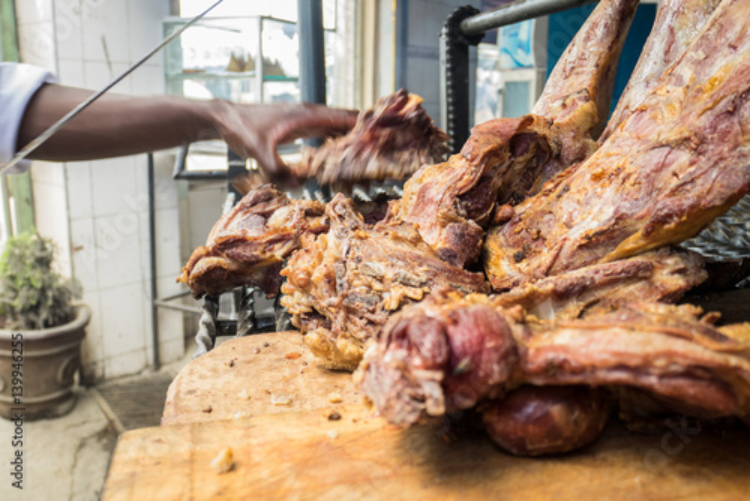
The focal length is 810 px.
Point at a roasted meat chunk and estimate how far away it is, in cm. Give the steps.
Location: (252, 243)
Opposite edges: (189, 287), (317, 201)
Size in pixels = √((317 - 189)² + (287 - 201)²) = 154 px
Physical size ≈ 19.7 cm
Distance from the camera = focal length · physical size / size in pixels = 810 · 19.7 / 154 = 103.6 cm
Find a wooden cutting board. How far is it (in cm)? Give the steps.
Location: (255, 381)
Opposite edges: (167, 392), (350, 374)
Size in pixels = √((350 - 167)² + (392 - 374)²) = 184 px
Physical size ≈ 20.3 cm
Distance from the camera = focal length · physical size / size in pixels = 810 · 20.3 / 184 = 89.4 cm
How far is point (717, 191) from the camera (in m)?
0.773
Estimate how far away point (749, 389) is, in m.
0.662
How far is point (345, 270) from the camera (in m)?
0.859
